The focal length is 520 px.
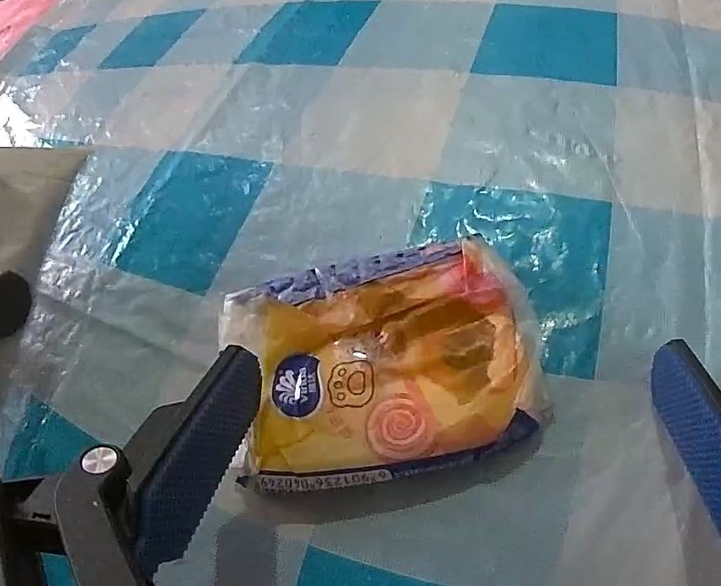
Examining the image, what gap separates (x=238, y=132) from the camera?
19.5 centimetres

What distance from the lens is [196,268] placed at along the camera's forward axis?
0.541 ft

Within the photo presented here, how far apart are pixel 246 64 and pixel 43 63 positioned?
20.9 centimetres

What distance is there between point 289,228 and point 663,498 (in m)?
0.13

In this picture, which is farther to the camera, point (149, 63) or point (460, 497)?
point (149, 63)

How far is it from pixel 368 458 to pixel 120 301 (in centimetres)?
10.6

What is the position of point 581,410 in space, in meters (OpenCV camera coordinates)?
(0.052, 0.030, 0.114)

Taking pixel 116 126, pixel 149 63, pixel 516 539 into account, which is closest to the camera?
pixel 516 539

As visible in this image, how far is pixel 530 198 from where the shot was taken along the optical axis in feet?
0.48

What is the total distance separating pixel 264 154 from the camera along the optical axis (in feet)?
0.61

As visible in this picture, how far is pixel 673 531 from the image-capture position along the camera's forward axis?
0.09 meters

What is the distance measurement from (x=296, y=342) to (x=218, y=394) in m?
0.03

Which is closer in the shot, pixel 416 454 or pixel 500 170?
pixel 416 454

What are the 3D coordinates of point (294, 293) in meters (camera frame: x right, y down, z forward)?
(-0.018, 0.000, 0.139)

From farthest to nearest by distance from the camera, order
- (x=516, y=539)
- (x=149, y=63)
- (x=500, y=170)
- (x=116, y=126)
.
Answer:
(x=149, y=63) > (x=116, y=126) > (x=500, y=170) > (x=516, y=539)

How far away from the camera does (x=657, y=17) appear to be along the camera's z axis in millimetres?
177

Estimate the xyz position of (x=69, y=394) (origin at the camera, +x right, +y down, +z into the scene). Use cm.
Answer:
(-10.0, 3.8, 15.3)

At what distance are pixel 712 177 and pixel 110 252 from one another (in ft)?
0.70

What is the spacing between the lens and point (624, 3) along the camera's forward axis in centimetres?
18.7

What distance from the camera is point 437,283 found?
12.9 centimetres

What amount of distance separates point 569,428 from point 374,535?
0.05 m

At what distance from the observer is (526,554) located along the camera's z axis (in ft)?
0.33
